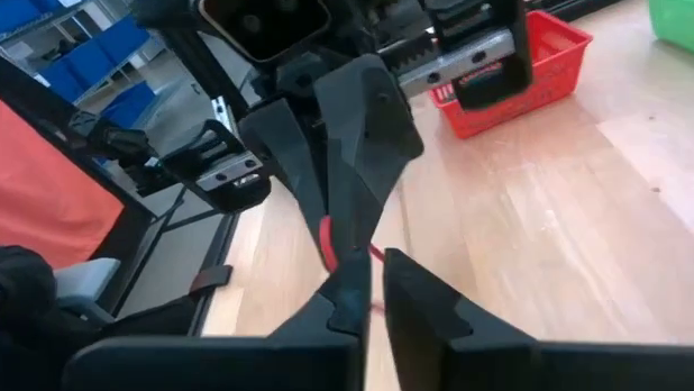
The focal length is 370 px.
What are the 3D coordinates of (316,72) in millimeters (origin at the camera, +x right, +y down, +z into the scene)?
(-14, -57, 170)

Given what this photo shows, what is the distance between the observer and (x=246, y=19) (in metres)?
0.15

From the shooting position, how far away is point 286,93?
0.572 ft

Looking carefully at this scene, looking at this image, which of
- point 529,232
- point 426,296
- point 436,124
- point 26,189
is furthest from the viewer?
point 26,189

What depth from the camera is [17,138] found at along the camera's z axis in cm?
179.9

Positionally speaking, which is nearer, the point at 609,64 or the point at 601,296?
the point at 601,296

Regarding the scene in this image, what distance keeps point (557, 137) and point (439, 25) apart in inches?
9.85

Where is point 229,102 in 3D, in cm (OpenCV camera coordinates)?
(-18.1, -14.3, 56.0)

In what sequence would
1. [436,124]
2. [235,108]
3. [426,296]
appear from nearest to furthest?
1. [426,296]
2. [436,124]
3. [235,108]

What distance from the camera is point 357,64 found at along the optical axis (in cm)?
14.7

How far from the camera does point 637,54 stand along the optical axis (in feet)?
1.23

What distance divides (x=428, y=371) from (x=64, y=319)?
0.89m

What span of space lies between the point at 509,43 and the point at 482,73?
0.083 ft

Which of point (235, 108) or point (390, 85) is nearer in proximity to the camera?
point (390, 85)

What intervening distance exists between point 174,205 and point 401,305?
2.76 meters

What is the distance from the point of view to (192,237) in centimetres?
215.0

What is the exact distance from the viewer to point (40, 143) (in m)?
1.91

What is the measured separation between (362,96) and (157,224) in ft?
8.66

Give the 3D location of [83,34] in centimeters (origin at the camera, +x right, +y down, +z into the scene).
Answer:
(-252.4, -154.4, 344.6)

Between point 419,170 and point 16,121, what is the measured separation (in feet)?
7.55

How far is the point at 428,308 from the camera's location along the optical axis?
6.9 centimetres

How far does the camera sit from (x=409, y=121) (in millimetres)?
162

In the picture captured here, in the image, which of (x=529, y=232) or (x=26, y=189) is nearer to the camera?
(x=529, y=232)
